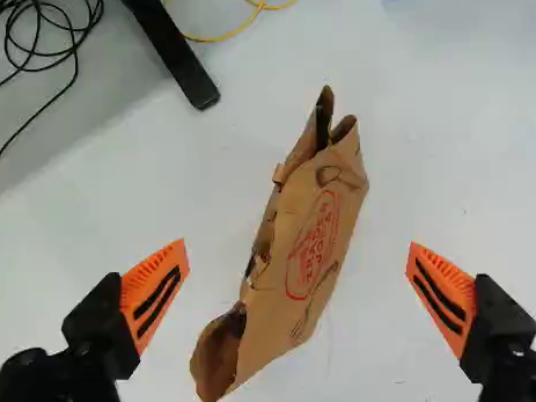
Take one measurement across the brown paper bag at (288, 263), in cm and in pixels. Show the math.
Actual size: about 34.3 cm
Opposite edges: (231, 389), (355, 117)
Size in the image = sqrt((355 - 231)^2 + (389 - 117)^2) = 299 px
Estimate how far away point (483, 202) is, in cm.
63.0
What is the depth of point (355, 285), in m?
0.619
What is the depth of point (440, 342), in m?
0.608
